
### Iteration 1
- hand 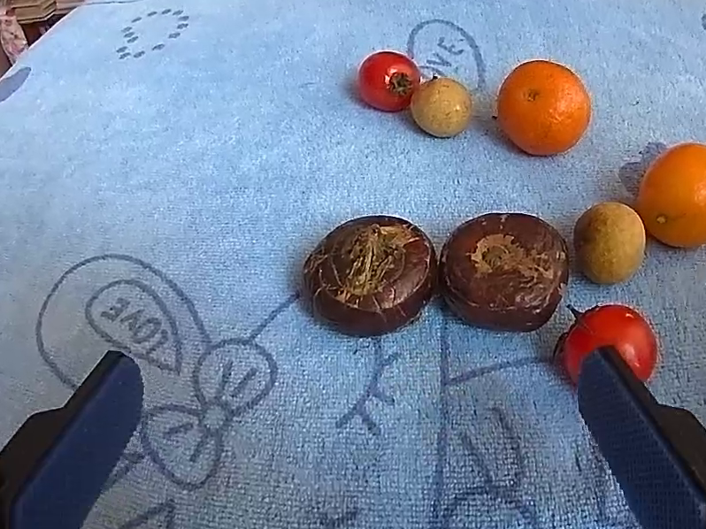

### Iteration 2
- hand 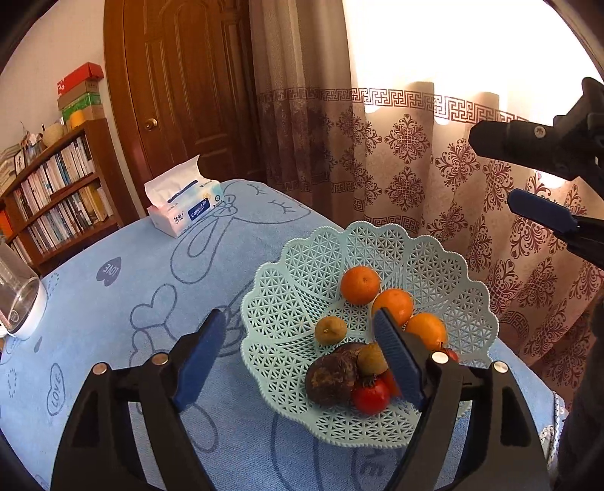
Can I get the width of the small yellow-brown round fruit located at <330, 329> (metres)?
The small yellow-brown round fruit located at <330, 329>: about 0.028 meters.
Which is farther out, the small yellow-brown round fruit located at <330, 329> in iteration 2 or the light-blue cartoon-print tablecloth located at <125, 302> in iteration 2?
The light-blue cartoon-print tablecloth.
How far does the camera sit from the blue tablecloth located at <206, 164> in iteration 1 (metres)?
0.236 meters.
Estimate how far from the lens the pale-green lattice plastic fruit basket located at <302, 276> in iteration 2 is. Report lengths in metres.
I'd say 0.236 meters.
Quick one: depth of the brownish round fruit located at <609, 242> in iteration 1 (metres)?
Around 0.161 meters.
